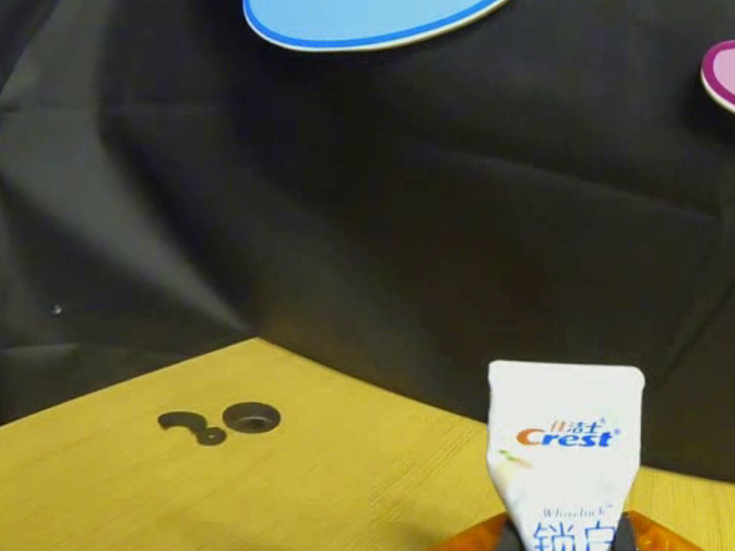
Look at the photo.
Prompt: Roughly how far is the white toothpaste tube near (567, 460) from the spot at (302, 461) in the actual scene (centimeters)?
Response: Roughly 27.3 centimeters in a straight line.

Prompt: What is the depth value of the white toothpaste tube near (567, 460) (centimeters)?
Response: 10.9 centimeters.

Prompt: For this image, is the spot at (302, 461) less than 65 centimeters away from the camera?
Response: yes

